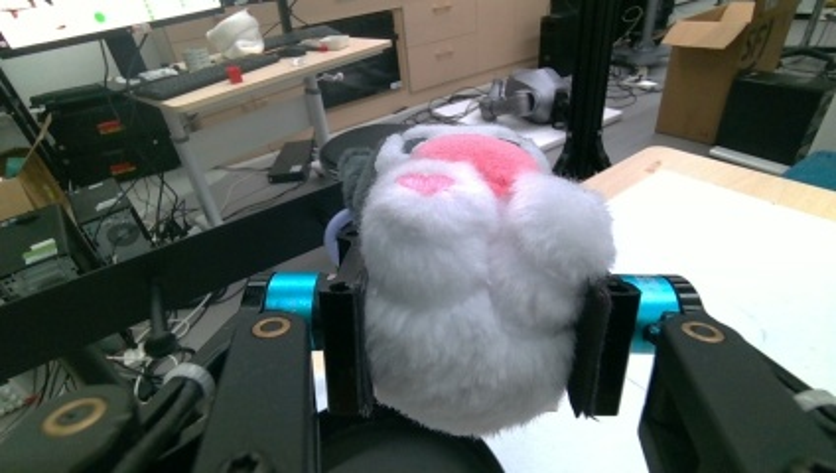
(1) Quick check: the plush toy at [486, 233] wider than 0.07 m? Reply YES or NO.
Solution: NO.
